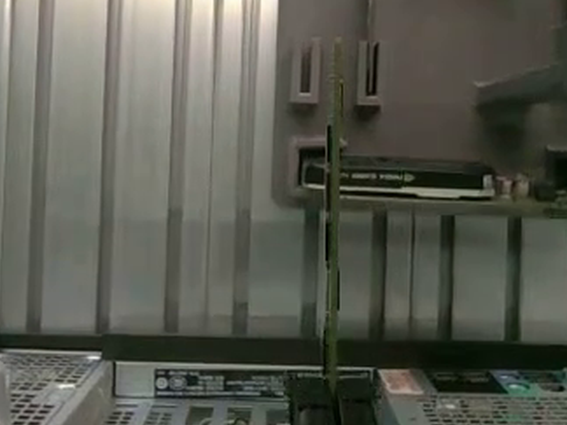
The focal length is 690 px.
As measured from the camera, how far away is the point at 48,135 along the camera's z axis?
39.9 centimetres

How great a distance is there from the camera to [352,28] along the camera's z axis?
1.268 ft

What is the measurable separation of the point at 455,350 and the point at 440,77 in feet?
0.51

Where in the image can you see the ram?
[335,221]

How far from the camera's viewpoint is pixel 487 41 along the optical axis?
0.39m

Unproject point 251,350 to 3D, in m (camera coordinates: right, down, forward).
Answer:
(-0.018, 0.076, 0.394)

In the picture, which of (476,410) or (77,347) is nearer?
(476,410)

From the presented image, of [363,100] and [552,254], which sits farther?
[552,254]

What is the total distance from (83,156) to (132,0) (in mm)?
95

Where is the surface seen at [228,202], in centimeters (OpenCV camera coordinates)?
(-3.2, -0.7, 40.3)

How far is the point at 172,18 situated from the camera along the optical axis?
1.296 ft

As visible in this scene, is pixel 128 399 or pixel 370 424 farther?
pixel 128 399

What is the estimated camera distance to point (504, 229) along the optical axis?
406 mm

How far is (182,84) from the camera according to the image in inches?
15.66

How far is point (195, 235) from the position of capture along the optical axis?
404 millimetres

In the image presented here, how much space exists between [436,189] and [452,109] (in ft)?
0.29

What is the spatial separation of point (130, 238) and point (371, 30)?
0.18m

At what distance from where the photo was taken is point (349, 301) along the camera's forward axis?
408mm
